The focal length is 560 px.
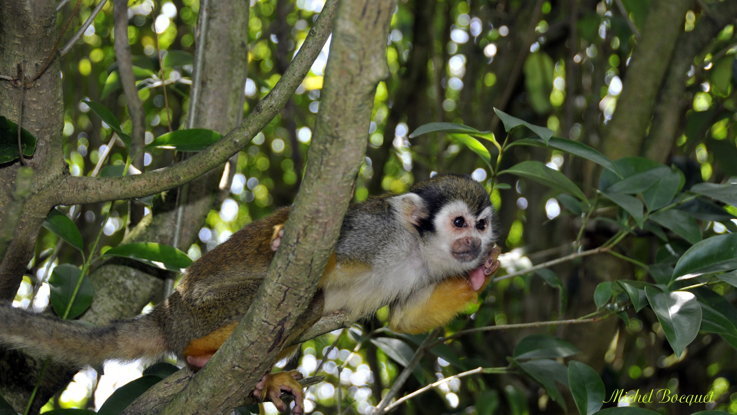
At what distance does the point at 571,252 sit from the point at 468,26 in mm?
2255

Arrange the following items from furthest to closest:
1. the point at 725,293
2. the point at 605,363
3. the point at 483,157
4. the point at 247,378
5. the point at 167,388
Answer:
the point at 725,293
the point at 605,363
the point at 483,157
the point at 167,388
the point at 247,378

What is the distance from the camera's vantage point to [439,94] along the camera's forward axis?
4.48 m

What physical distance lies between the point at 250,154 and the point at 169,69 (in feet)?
9.43

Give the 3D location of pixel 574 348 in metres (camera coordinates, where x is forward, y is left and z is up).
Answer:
(2.74, -1.01, -0.69)

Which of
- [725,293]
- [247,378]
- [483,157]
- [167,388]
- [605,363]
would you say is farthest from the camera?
[725,293]

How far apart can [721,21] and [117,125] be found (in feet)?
11.7

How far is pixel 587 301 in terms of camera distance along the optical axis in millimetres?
3572

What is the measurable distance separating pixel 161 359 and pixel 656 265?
2290 mm

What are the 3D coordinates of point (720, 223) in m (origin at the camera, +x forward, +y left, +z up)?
(2.86, -1.80, -0.08)

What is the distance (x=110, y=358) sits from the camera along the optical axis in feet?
7.58

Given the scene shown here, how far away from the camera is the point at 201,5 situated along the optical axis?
295 cm

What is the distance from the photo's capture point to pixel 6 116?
1.99 metres

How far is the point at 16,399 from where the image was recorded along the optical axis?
238cm

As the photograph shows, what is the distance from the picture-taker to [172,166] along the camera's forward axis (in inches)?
83.7

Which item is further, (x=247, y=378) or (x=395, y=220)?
(x=395, y=220)

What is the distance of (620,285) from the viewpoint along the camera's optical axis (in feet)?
7.08

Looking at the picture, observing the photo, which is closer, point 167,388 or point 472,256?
point 167,388

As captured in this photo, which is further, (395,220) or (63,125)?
(395,220)

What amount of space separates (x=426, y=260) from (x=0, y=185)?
6.20ft

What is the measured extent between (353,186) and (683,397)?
9.78 ft

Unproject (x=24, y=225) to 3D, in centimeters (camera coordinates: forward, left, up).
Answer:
(211, 129, -7)

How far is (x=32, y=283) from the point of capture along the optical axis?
13.2 ft
